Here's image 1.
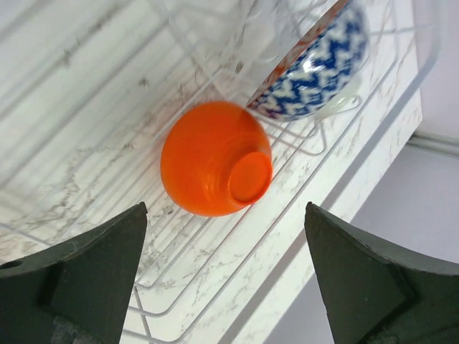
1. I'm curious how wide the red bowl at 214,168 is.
93 millimetres
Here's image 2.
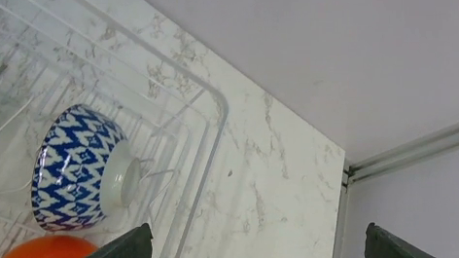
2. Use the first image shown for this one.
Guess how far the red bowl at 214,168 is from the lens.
219 millimetres
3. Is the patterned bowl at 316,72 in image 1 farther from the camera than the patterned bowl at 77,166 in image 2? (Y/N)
N
